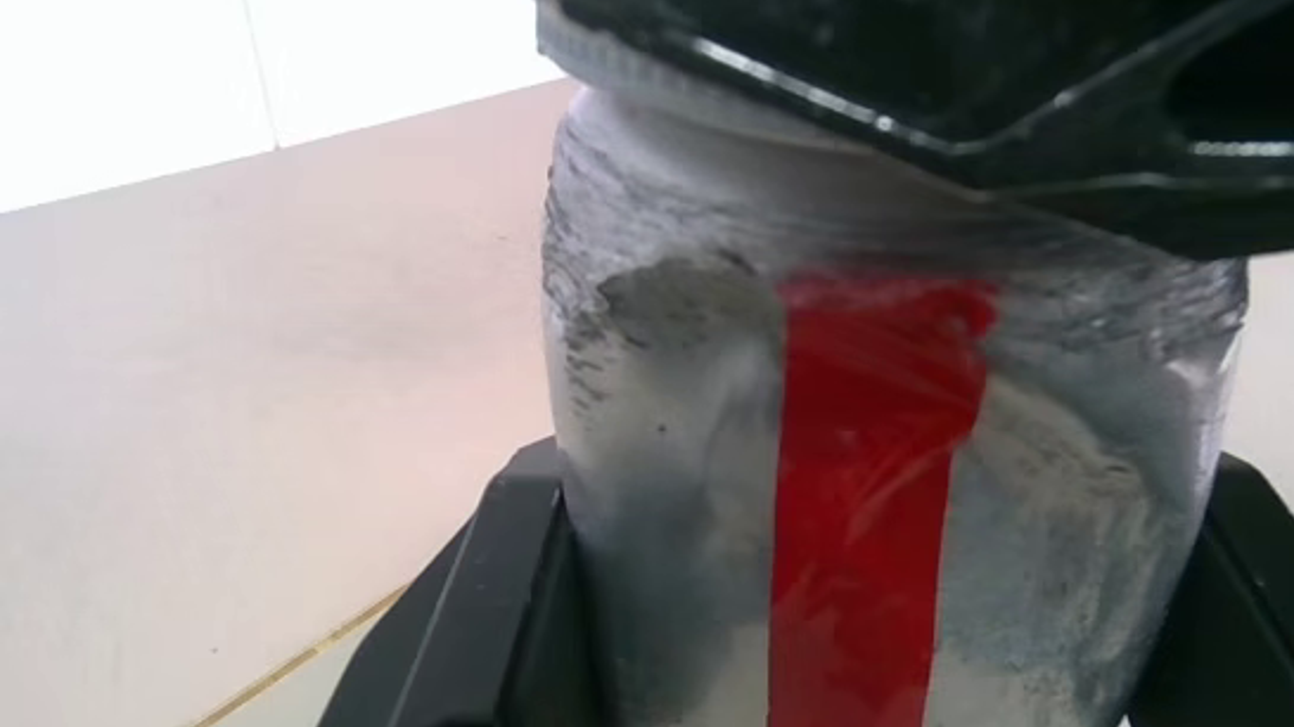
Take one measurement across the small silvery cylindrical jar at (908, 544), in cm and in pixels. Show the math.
Physical size ≈ 4.5 cm
Endpoints: (568, 490), (1172, 586)
Size in the image = √((1172 − 568)² + (586 − 490)²) = 612 px
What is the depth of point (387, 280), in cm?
41.1
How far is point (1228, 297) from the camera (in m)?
0.059
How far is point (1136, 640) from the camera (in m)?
0.070
